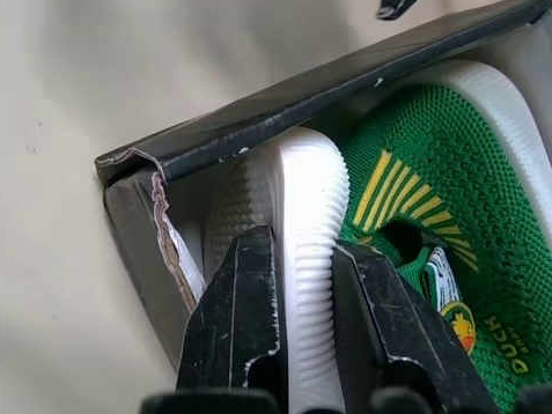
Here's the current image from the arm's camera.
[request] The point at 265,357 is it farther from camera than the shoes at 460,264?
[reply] no
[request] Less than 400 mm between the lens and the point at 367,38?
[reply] yes
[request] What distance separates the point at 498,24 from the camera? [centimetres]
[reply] 10.9 cm
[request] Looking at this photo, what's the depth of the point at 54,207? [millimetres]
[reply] 128 mm
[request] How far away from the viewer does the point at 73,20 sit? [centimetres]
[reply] 13.5 cm
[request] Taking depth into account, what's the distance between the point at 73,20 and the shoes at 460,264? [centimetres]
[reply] 13.4 cm
